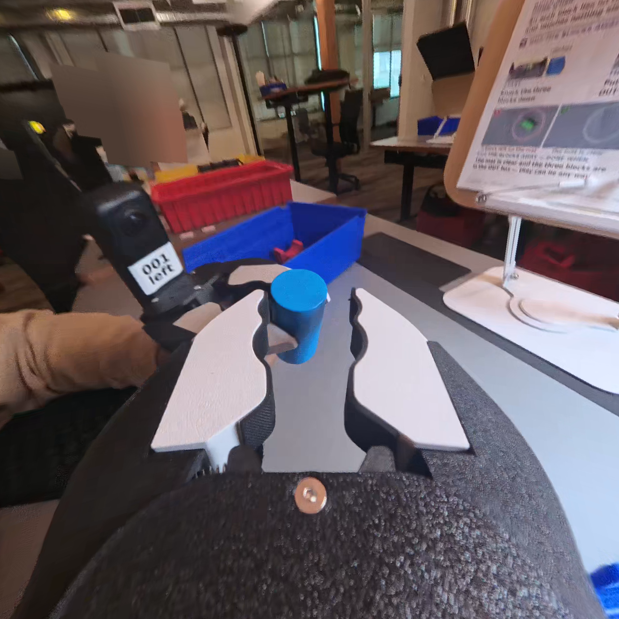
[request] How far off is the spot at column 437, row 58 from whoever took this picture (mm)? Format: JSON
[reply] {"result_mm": 1527}
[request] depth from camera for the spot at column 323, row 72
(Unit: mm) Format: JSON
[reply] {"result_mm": 2726}
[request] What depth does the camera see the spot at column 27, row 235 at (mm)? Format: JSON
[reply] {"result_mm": 888}
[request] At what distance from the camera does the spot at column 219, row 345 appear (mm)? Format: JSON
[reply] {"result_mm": 92}
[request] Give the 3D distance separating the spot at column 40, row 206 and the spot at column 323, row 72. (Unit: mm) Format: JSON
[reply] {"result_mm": 2947}
